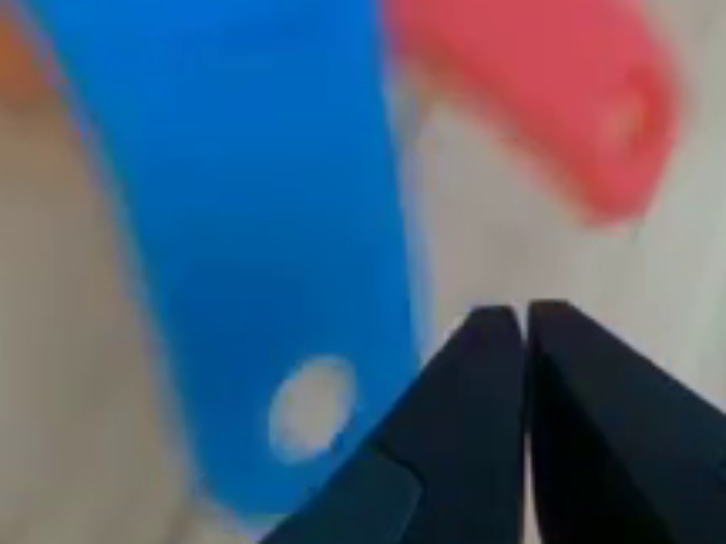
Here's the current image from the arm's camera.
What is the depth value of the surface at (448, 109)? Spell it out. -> Nineteen centimetres
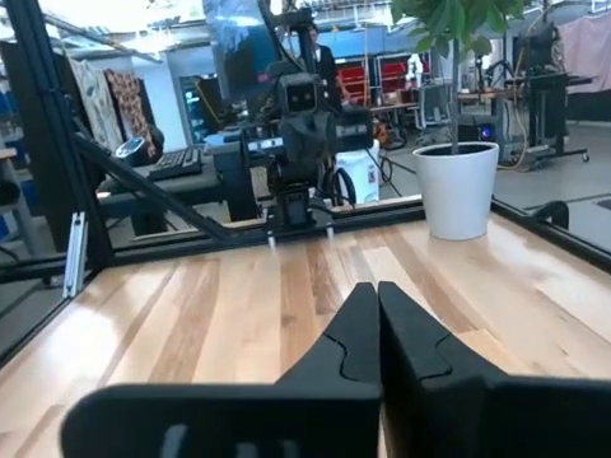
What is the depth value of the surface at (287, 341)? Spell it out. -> Forty-five centimetres
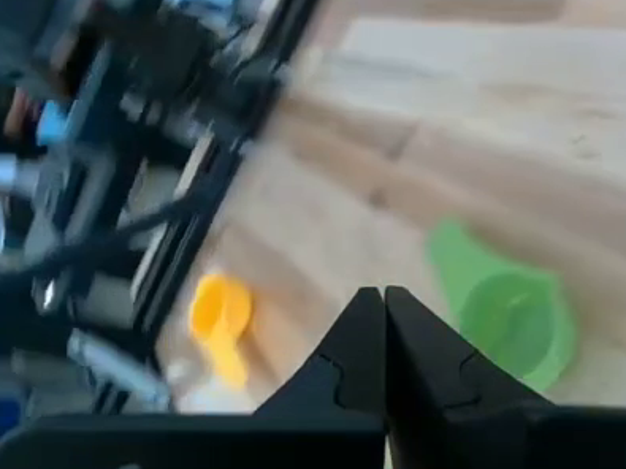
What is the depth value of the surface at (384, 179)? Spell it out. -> Forty-five centimetres
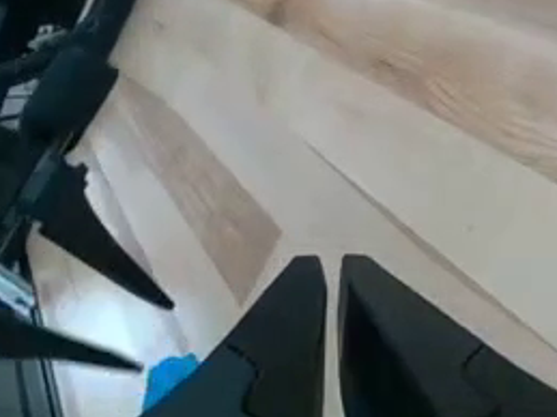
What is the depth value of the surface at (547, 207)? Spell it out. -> Twenty-four centimetres
